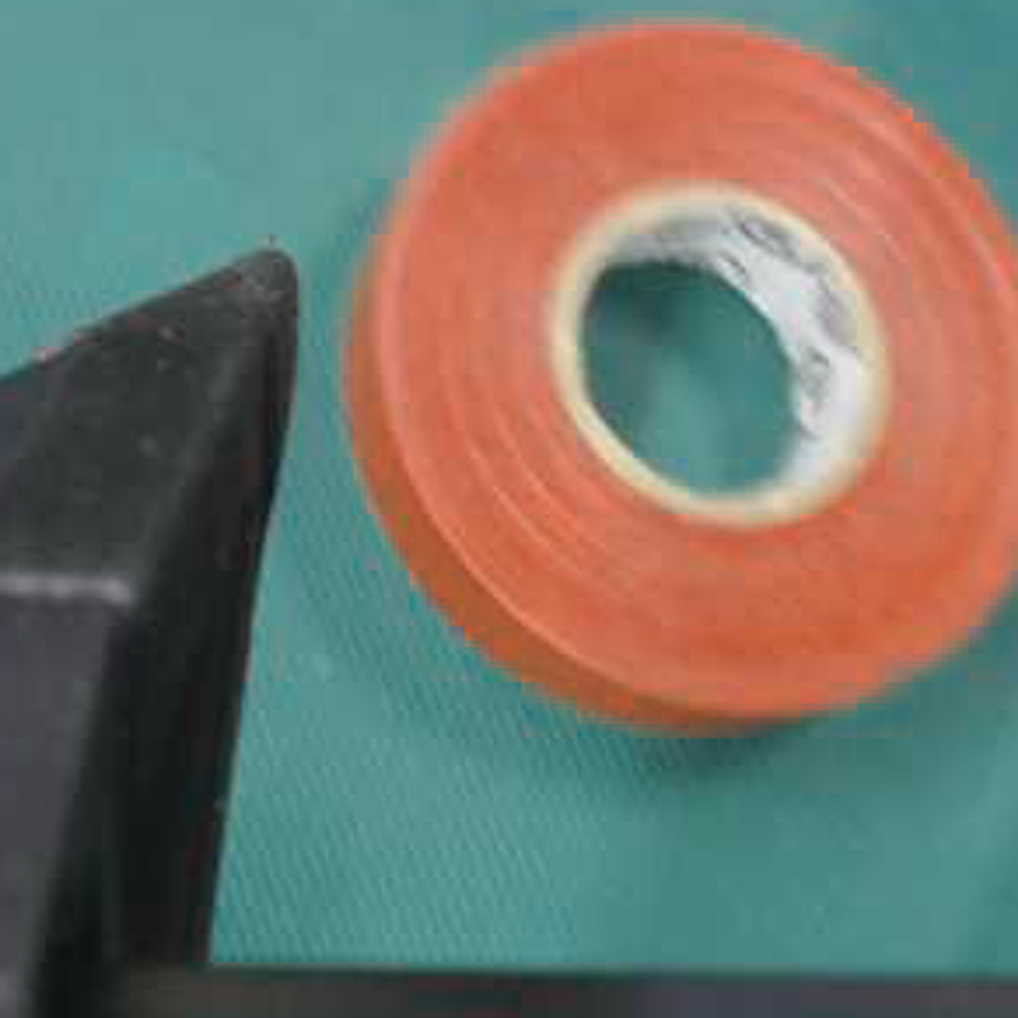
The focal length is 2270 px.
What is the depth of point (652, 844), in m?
0.237
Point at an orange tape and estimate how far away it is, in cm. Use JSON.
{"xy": [736, 152], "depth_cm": 23.8}
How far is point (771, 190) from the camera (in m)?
0.238
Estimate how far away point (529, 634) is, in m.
0.220
